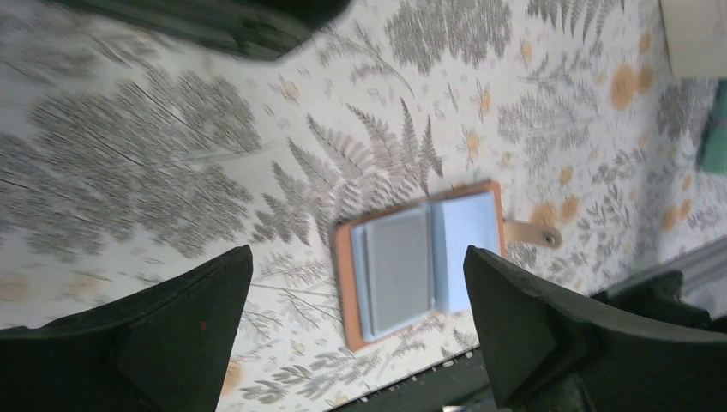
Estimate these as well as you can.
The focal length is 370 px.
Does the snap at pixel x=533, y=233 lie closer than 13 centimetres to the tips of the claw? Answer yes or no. no
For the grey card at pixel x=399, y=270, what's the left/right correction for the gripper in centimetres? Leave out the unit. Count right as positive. 2.8
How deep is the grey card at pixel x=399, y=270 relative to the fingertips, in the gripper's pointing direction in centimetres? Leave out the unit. 6.2
